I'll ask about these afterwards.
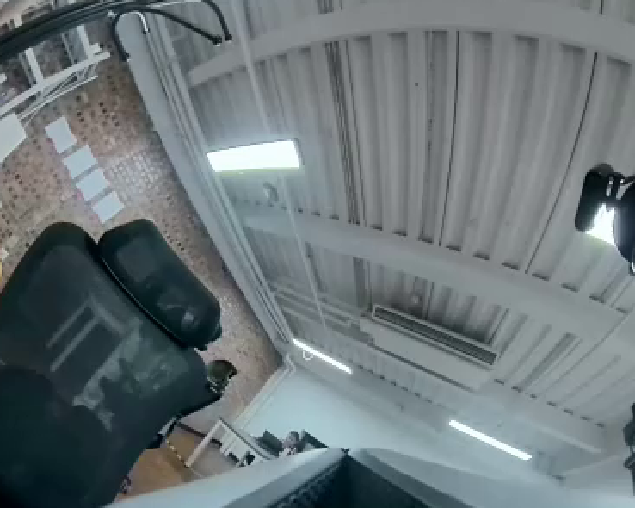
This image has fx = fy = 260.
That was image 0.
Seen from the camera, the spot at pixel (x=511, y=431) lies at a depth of 2.3 m.
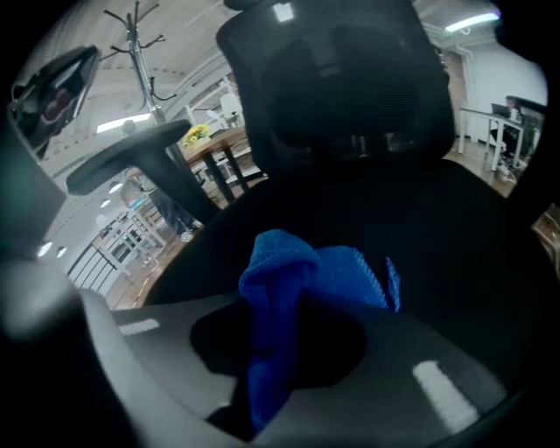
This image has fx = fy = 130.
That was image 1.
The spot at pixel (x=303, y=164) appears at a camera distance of 0.3 m.
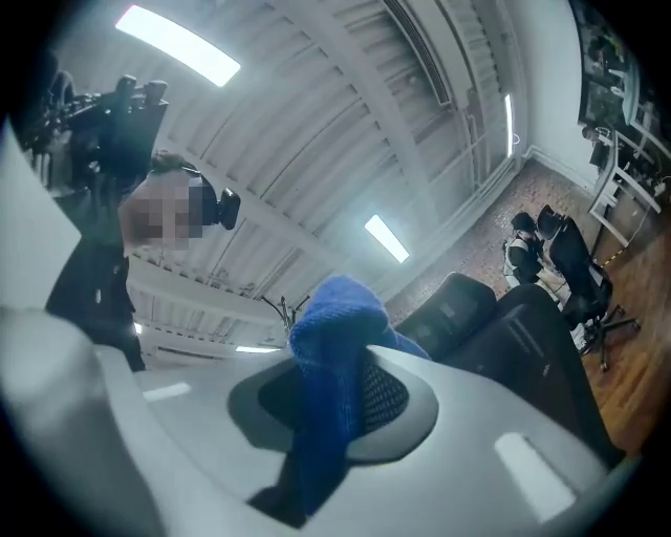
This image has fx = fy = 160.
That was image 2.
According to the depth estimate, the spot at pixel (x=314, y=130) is 1.2 m from the camera.
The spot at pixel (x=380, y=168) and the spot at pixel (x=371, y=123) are 0.5 m apart.
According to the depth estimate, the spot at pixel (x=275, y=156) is 1.3 m from the camera.
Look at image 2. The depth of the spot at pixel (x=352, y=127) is 1.3 m.
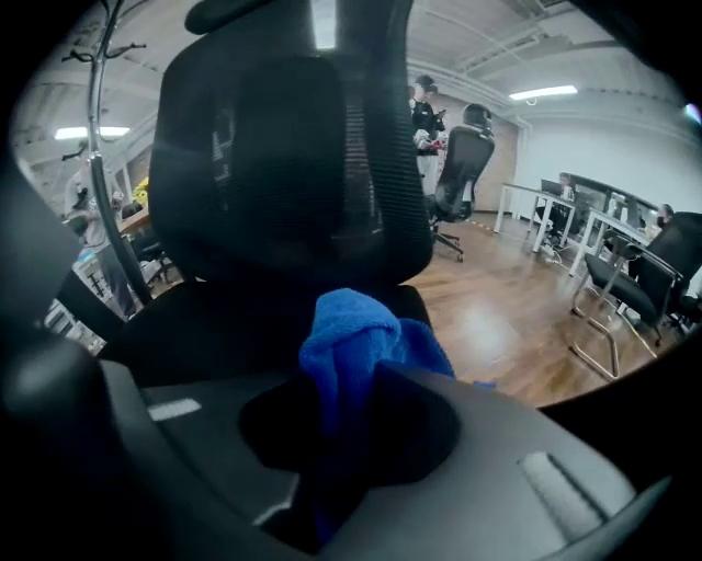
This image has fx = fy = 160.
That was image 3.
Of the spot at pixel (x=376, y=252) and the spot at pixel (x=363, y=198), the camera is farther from the spot at pixel (x=376, y=252).
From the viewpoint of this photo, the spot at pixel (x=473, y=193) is 1.0 m away.
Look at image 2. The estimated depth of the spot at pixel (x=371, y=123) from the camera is 1.3 m.
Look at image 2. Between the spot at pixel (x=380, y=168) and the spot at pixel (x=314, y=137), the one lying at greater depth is the spot at pixel (x=380, y=168).
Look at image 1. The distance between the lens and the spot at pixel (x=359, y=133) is 0.2 m.
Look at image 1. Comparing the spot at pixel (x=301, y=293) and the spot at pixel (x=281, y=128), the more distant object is the spot at pixel (x=281, y=128).
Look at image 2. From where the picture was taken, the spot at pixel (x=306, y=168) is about 1.5 m away.
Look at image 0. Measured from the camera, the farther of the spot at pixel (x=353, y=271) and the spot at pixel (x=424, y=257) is the spot at pixel (x=353, y=271).
